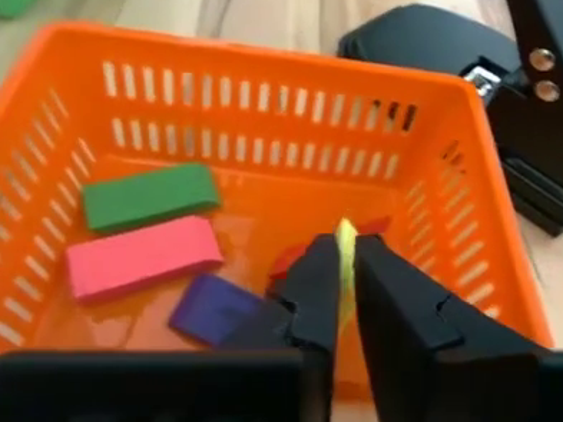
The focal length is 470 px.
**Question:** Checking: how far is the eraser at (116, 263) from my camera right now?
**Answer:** 15.9 cm

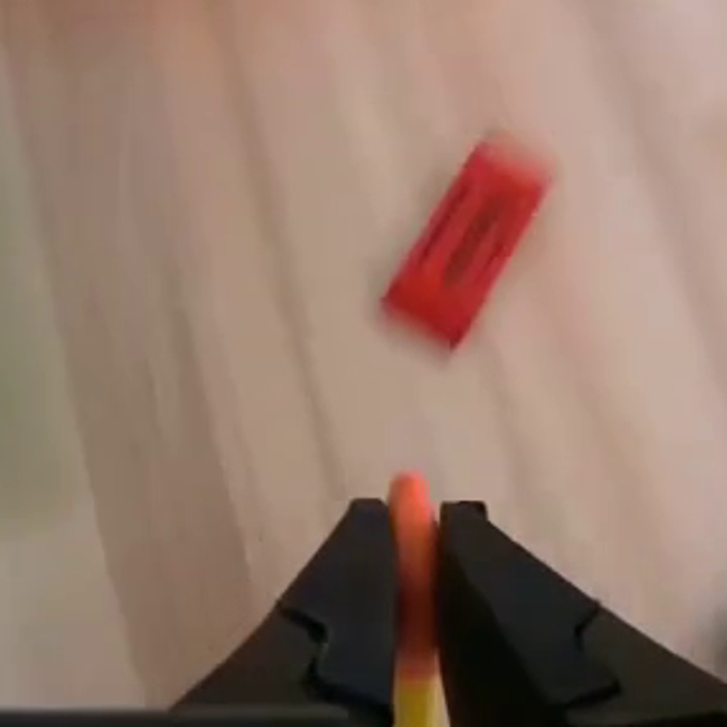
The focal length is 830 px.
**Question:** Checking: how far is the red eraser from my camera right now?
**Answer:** 20.5 cm

